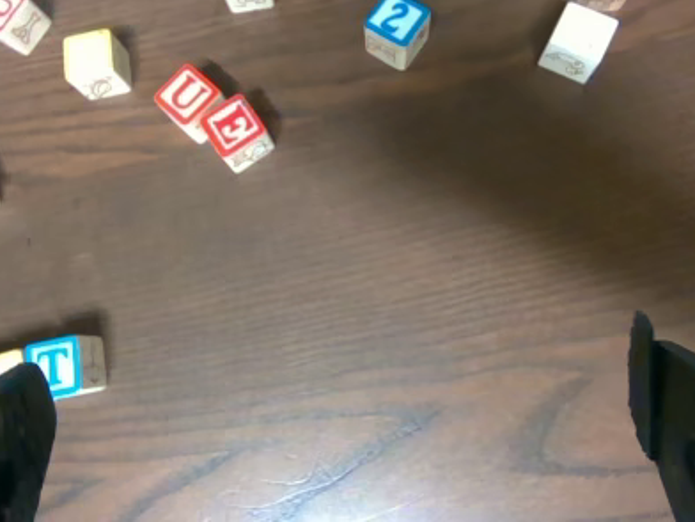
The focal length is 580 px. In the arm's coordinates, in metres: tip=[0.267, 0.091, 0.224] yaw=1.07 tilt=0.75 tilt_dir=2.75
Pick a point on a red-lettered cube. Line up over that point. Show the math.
Red-lettered cube: at (190, 94)
Spot straight below the gripper: (377, 394)
Gap right in the picture ≈ -0.106 m
Gap up in the picture ≈ 0.167 m
Picture right, in the arm's axes = (cos(yaw), sin(yaw)) = (cos(1.07), sin(1.07)) = (0.480, 0.877)
Picture up, in the arm's axes = (-sin(yaw), cos(yaw)) = (-0.877, 0.480)
Move = gap right × picture right + gap up × picture up = -0.106 × (0.480, 0.877) + 0.167 × (-0.877, 0.480) = (-0.197, -0.013) m
Target = tip + move = (0.267, 0.091) + (-0.197, -0.013) = (0.070, 0.078) m
Length of the move = √((-0.197)² + (-0.013)²) = 0.197 m
Lined up already (within 0.02 m)? 0.197 ≥ 0.02, so no
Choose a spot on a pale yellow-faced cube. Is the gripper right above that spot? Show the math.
Pale yellow-faced cube: at (96, 57)
Spot straight below the gripper: (377, 394)
Gap right in the picture ≈ -0.167 m
Gap up in the picture ≈ 0.194 m
Picture right, in the arm's axes = (cos(yaw), sin(yaw)) = (cos(1.07), sin(1.07)) = (0.480, 0.877)
Picture up, in the arm's axes = (-sin(yaw), cos(yaw)) = (-0.877, 0.480)
Move = gap right × picture right + gap up × picture up = -0.167 × (0.480, 0.877) + 0.194 × (-0.877, 0.480) = (-0.250, -0.053) m
Target = tip + move = (0.267, 0.091) + (-0.250, -0.053) = (0.017, 0.038) m
Length of the move = √((-0.250)² + (-0.053)²) = 0.256 m
Lined up (within 0.02 m)? 0.256 ≥ 0.02, so no
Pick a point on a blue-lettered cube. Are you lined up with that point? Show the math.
Blue-lettered cube: at (68, 355)
Spot straight below the gripper: (377, 394)
Gap right in the picture ≈ -0.163 m
Gap up in the picture ≈ 0.019 m
Picture right, in the arm's axes = (cos(yaw), sin(yaw)) = (cos(1.07), sin(1.07)) = (0.480, 0.877)
Picture up, in the arm's axes = (-sin(yaw), cos(yaw)) = (-0.877, 0.480)
Move = gap right × picture right + gap up × picture up = -0.163 × (0.480, 0.877) + 0.019 × (-0.877, 0.480) = (-0.095, -0.134) m
Target = tip + move = (0.267, 0.091) + (-0.095, -0.134) = (0.172, -0.043) m
Length of the move = √((-0.095)² + (-0.134)²) = 0.164 m
Lined up (within 0.02 m)? 0.164 ≥ 0.02, so no
